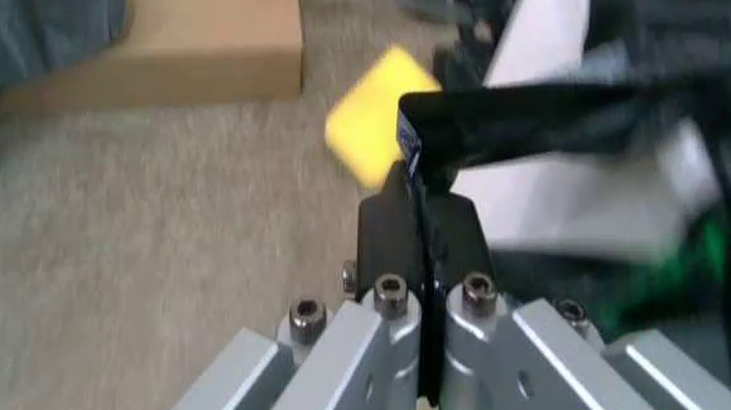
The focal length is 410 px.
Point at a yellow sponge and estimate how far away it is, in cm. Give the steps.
Position in the image: (362, 124)
Edges: (342, 161), (427, 73)
Apparent size = sqrt((427 - 342)^2 + (161 - 73)^2) = 122 px
True size ≈ 11.6 cm
Depth = focal length * true size / apparent size = 410 * 11.6 / 122 = 39.0 cm
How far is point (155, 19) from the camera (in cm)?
33.4
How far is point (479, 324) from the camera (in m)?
0.085
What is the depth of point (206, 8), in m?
0.346
